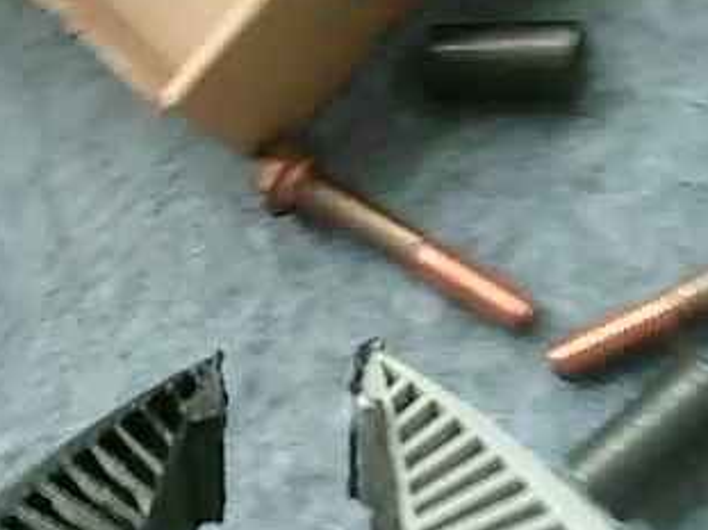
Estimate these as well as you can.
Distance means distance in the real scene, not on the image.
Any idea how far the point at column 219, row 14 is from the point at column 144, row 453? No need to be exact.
7 inches
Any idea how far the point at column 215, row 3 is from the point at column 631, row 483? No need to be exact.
6 inches
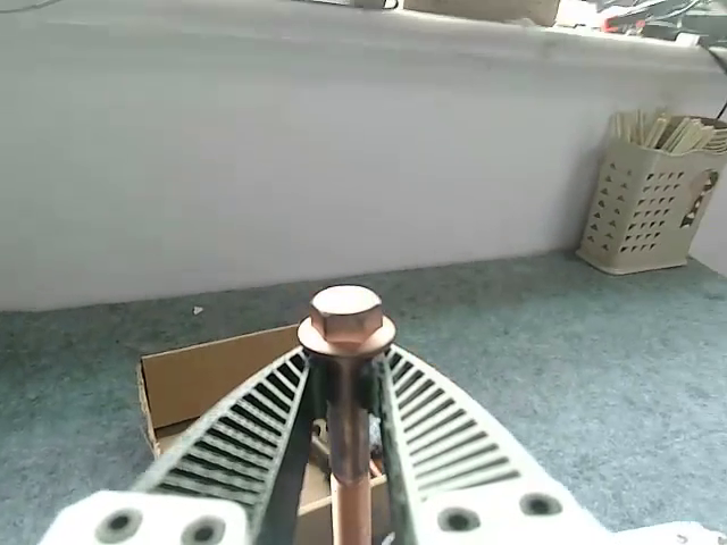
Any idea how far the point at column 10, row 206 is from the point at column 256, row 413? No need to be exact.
17 inches
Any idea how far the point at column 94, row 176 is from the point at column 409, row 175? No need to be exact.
12 inches
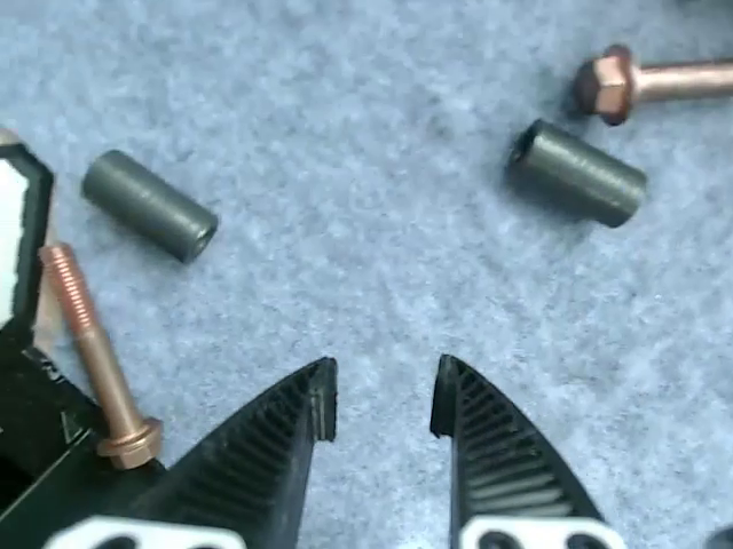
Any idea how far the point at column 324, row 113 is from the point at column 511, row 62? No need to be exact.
2 inches
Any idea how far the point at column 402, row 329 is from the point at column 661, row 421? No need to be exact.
4 inches
